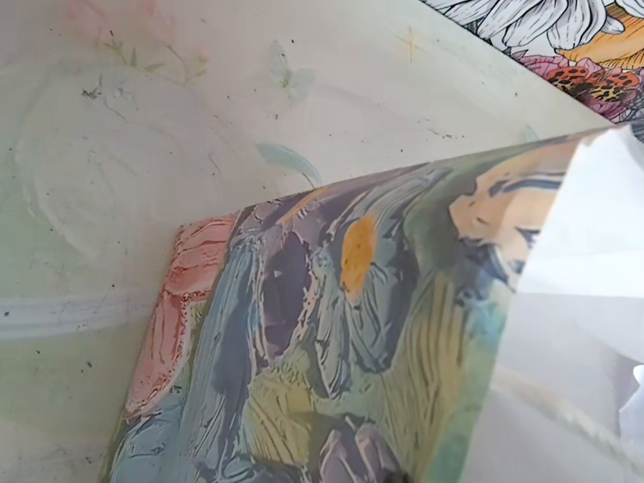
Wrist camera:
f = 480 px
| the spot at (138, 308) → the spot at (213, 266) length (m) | 0.07 |
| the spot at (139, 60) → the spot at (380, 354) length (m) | 0.28 |
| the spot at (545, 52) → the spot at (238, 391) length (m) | 0.56 |
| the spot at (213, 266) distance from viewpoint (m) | 0.25 |
